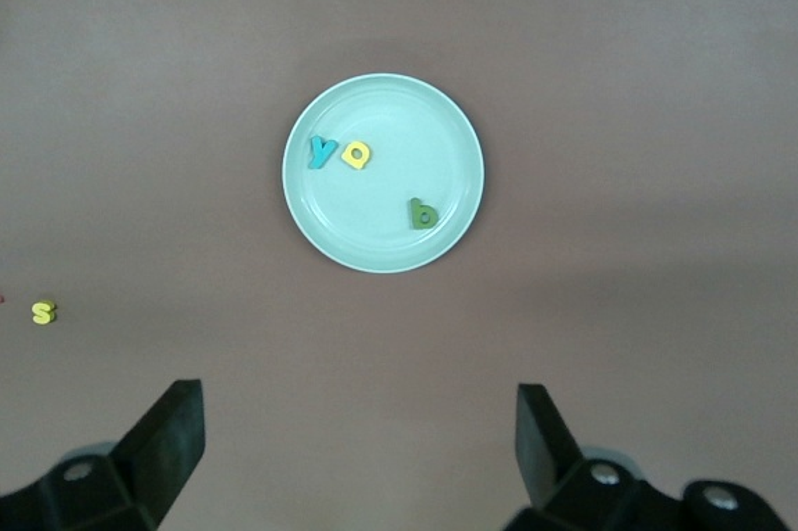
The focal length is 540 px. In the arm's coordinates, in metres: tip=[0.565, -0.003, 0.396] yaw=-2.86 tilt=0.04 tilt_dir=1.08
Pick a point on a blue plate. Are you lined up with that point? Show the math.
Blue plate: at (386, 201)
Going straight down, the gripper lands at: (397, 202)
Offset right in the picture ≈ -0.011 m
Offset up in the picture ≈ 0.001 m
Picture right, in the arm's axes = (cos(yaw), sin(yaw)) = (cos(-2.86), sin(-2.86)) = (-0.961, -0.278)
Picture up, in the arm's axes = (-sin(yaw), cos(yaw)) = (0.278, -0.961)
Move = offset right · picture right + offset up · picture up = -0.011 · (-0.961, -0.278) + 0.001 · (0.278, -0.961) = (0.011, 0.002) m
New position = tip + move = (0.565, -0.003) + (0.011, 0.002) = (0.576, -0.001) m
Length of the move = √(0.011² + 0.002²) = 0.011 m
Lined up (within 0.02 m)? 0.011 < 0.02, so yes
